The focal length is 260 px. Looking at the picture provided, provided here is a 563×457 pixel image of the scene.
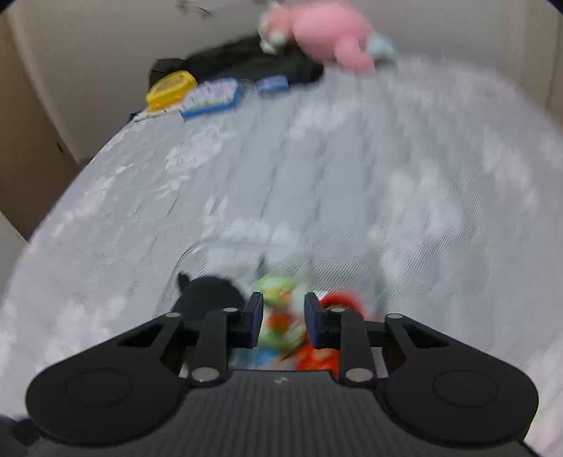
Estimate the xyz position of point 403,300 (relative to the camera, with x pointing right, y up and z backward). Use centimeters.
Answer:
(12.1, -6.2, -23.4)

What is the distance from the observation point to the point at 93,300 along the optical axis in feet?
0.932

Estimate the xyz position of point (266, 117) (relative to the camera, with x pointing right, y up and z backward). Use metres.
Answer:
(-0.030, 0.249, -0.504)

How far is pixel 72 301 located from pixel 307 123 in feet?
1.661

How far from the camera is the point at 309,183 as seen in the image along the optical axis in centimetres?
35.6

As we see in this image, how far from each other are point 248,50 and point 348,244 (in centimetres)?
78.3

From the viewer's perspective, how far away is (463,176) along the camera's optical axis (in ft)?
1.063

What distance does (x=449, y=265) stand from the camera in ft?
0.807

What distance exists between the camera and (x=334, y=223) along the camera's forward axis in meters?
0.307

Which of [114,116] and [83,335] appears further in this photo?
[114,116]

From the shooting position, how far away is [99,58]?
38.90 inches

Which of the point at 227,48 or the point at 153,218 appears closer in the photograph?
the point at 153,218

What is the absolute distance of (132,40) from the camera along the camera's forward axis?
0.918 meters

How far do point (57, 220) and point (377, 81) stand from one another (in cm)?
86.4

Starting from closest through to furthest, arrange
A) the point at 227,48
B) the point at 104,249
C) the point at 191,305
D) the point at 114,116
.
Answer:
the point at 191,305, the point at 104,249, the point at 227,48, the point at 114,116

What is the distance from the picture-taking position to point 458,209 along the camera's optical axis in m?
0.288

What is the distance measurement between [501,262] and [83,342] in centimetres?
52.8

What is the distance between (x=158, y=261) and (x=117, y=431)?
11.93 inches

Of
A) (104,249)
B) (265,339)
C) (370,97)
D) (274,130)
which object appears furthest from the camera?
(370,97)

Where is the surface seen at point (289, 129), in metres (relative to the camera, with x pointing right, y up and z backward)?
(0.016, 0.199, -0.459)

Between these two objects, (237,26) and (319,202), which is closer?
(319,202)

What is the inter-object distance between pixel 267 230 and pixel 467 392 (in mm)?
284

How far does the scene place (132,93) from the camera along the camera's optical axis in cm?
118.6
